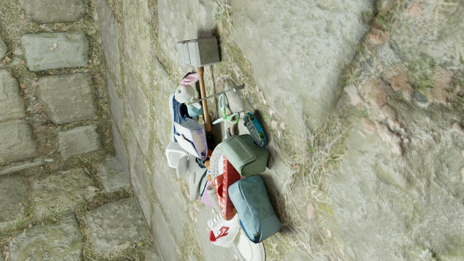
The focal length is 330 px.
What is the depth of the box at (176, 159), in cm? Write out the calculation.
Edges: (168, 144), (187, 171)
Physical size across the line of sight ≈ 13.3 cm
Size in the image = √((187 - 168)² + (171 - 144)²) = 33 px
Depth = focal length × physical size / size in the image = 330 × 13.3 / 33 = 133.0 cm
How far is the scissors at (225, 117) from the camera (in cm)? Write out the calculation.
Edges: (223, 93), (225, 139)
Physical size across the line of sight ≈ 14.9 cm
Size in the image = √((225 - 223)² + (139 - 93)²) = 46 px
Depth = focal length × physical size / size in the image = 330 × 14.9 / 46 = 106.9 cm
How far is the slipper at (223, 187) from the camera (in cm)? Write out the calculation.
Edges: (230, 163), (223, 218)
Physical size across the line of sight ≈ 17.7 cm
Size in the image = √((230 - 223)² + (218 - 163)²) = 55 px
Depth = focal length × physical size / size in the image = 330 × 17.7 / 55 = 106.2 cm
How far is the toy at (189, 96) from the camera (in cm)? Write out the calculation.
Edges: (187, 73), (192, 118)
Physical size across the line of sight ≈ 17.0 cm
Size in the image = √((192 - 187)² + (118 - 73)²) = 45 px
Depth = focal length × physical size / size in the image = 330 × 17.0 / 45 = 124.7 cm
